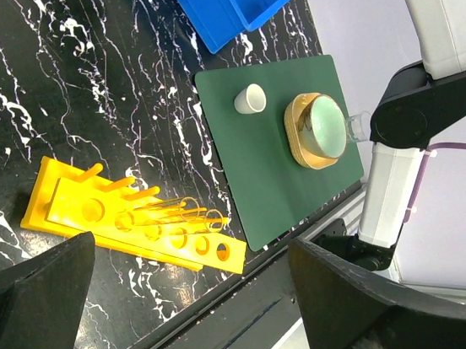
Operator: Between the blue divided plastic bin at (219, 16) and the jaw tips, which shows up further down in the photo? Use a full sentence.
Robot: The jaw tips are further down in the photo.
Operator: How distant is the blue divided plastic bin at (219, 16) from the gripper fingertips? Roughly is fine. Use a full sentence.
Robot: The gap between the jaw tips and the blue divided plastic bin at (219, 16) is about 0.43 m.
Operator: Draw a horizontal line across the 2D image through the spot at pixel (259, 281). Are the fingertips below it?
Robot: No.
